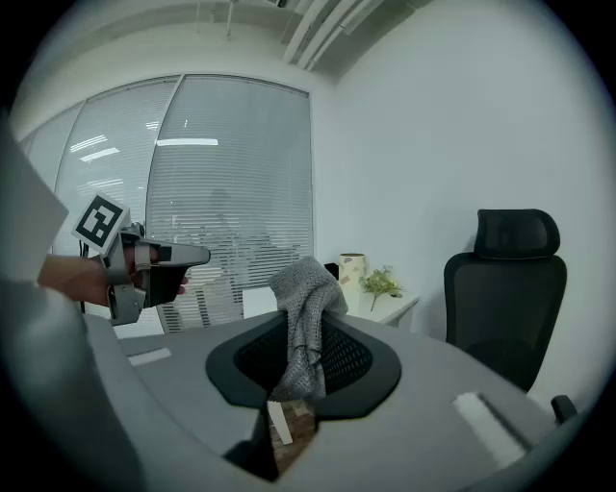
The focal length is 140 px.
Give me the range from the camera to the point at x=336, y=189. Around 1.047 m.
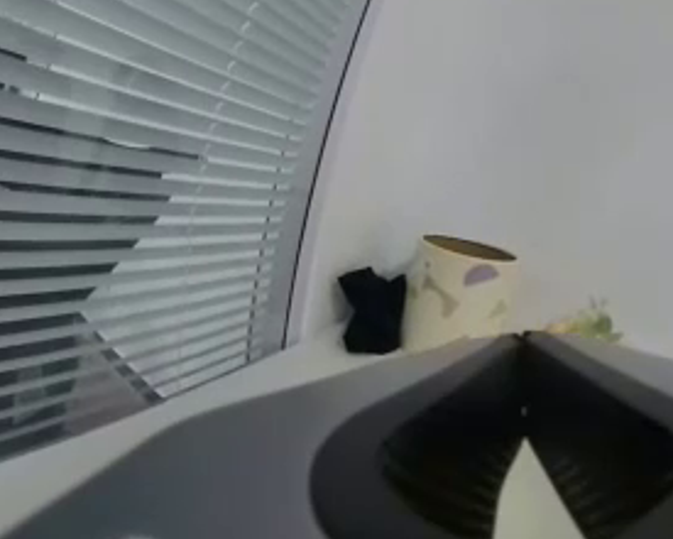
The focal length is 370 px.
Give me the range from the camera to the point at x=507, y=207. Around 0.640 m.
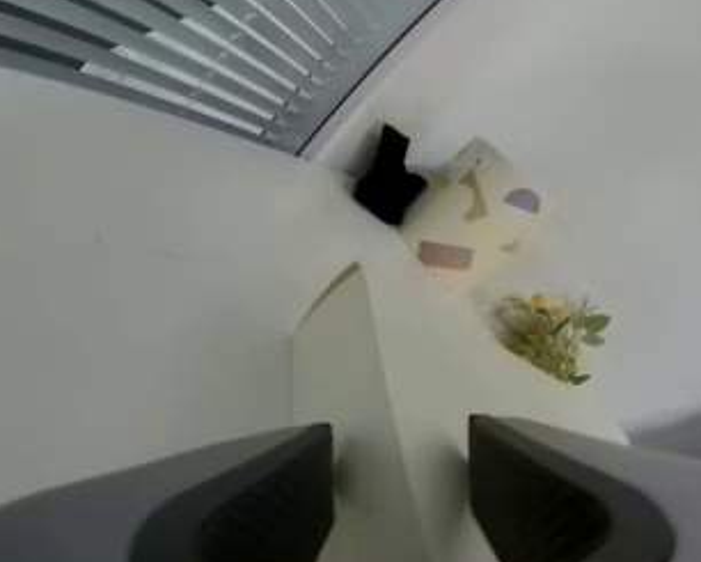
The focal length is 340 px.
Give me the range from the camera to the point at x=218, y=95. Around 0.314 m.
